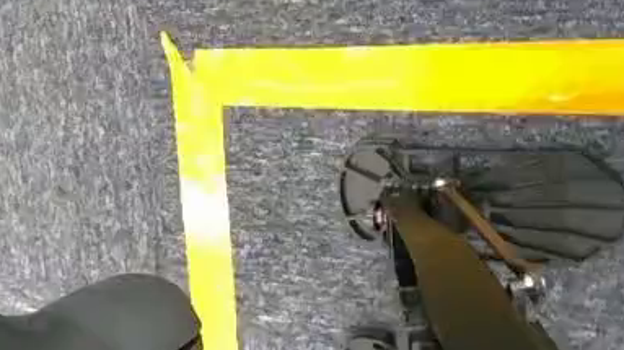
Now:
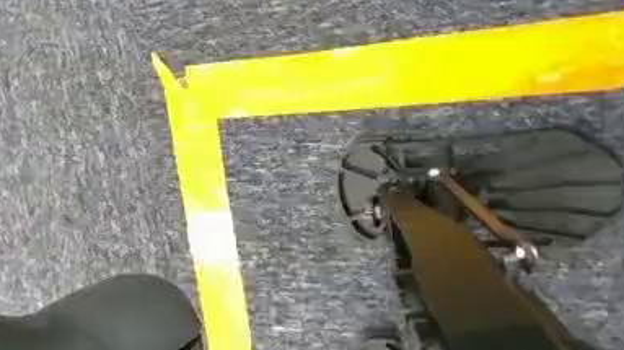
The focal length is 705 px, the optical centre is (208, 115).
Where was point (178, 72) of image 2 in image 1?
[186, 54]
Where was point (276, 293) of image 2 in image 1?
[265, 284]
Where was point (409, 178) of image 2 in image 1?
[413, 184]
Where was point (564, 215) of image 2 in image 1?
[564, 236]
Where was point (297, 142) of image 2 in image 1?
[301, 136]
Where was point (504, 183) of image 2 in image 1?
[507, 198]
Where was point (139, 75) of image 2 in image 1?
[146, 54]
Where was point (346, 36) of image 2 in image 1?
[362, 35]
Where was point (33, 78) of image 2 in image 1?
[37, 46]
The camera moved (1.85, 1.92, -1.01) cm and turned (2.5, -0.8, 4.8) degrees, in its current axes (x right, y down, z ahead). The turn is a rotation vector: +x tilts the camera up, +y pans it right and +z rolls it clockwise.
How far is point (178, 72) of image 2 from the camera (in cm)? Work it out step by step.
Same point in image 1: (186, 54)
Lens distortion: small
With the camera's turn undone = (186, 54) rotated by (-2.5, 0.8, -4.8) degrees = (192, 87)
Parallax in y = 87 - 72 = 15 px
Pixels from centre = 87 - 115 = -28 px
Depth = (focal length * move down - pixels from centre * move ahead) / parallax = (705 * 1.92 - (-28) * (-1.01)) / 15 = (1353.6 - 28.28) / 15 = 1325.32 / 15 = 88.4 cm
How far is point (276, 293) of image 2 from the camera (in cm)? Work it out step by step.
Same point in image 1: (265, 284)
Lens distortion: small
With the camera's turn undone = (265, 284) rotated by (-2.5, 0.8, -4.8) degrees = (291, 311)
Parallax in y = 311 - 293 = 18 px
Pixels from centre = 311 - 115 = 196 px
Depth = (focal length * move down - pixels from centre * move ahead) / parallax = (705 * 1.92 - 196 * (-1.01)) / 18 = (1353.6 - (-197.96)) / 18 = 1551.56 / 18 = 86.2 cm
